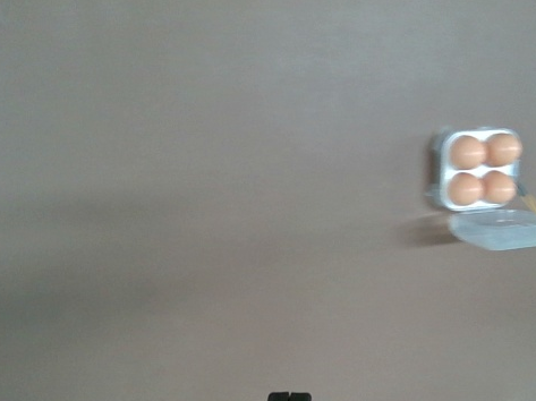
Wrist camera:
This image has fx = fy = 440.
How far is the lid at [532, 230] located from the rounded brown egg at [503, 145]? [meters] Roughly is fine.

About 0.11 m.

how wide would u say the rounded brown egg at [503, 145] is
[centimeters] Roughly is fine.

Just about 4 cm.

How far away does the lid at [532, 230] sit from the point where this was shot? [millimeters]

Somewhere near 493 mm.

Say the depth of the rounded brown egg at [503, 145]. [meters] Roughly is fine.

Maybe 0.53 m.

